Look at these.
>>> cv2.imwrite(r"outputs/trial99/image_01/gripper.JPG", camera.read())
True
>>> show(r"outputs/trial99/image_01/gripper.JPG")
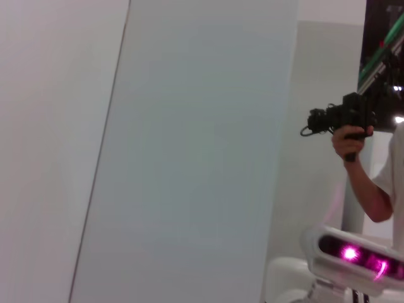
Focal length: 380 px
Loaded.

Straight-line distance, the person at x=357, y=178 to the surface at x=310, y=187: 677 millimetres.
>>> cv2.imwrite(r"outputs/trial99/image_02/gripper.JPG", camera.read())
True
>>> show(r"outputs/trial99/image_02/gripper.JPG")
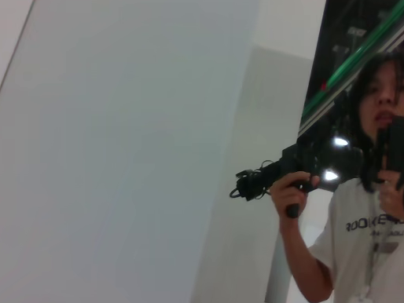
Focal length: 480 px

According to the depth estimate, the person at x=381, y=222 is 1112 millimetres from the camera.
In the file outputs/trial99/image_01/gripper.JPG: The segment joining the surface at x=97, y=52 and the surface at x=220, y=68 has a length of 256 millimetres.
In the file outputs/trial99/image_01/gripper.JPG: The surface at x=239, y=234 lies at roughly 769 millimetres from the camera.
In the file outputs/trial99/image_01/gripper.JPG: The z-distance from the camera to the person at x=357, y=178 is 1126 millimetres.
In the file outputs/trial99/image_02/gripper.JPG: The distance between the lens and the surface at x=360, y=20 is 4398 millimetres.
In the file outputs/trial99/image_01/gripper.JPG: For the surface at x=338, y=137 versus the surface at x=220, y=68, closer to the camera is the surface at x=220, y=68.
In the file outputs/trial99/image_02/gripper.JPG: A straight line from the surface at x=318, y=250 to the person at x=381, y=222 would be 198 millimetres long.
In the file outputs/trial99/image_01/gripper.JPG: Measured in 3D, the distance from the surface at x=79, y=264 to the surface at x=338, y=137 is 741 millimetres.
